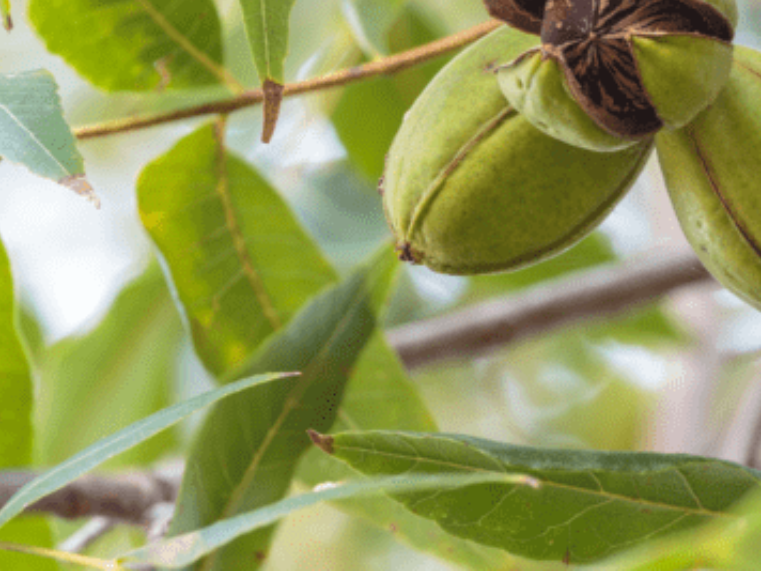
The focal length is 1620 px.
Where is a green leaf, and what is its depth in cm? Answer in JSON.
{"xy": [563, 492], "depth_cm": 26.1}
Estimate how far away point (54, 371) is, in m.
0.460
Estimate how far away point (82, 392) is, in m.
0.459
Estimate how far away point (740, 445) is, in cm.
41.9
